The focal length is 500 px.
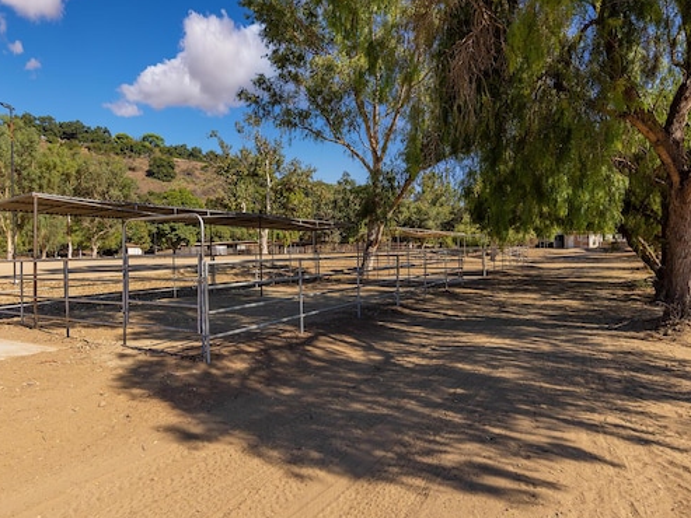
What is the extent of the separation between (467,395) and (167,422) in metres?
2.91

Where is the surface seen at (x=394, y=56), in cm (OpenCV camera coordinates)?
(68, -286, 707)

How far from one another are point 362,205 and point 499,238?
7504 mm

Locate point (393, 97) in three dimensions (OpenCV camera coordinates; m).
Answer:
(0.70, -2.42, 7.50)

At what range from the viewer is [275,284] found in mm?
19382

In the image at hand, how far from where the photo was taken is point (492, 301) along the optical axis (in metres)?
13.8

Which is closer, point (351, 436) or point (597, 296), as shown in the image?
point (351, 436)

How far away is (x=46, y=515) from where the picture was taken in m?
2.78

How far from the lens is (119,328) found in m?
9.08

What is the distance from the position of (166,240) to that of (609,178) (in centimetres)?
5947

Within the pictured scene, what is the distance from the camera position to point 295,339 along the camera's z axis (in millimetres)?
7840

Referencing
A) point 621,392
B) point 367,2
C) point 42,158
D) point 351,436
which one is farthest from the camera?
point 42,158

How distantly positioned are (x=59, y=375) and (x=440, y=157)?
6869mm

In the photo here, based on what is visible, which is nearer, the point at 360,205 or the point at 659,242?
the point at 659,242

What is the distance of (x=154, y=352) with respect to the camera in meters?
6.73

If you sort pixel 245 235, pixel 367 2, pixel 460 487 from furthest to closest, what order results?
pixel 245 235
pixel 367 2
pixel 460 487

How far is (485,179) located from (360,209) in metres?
9.15

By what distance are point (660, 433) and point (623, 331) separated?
17.0ft

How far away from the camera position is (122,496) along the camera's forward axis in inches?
119

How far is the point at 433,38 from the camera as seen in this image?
7090 mm

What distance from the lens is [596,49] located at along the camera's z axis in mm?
7604

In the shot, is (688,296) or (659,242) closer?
(688,296)

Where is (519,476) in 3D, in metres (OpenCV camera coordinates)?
(1.13, 1.42, 3.30)
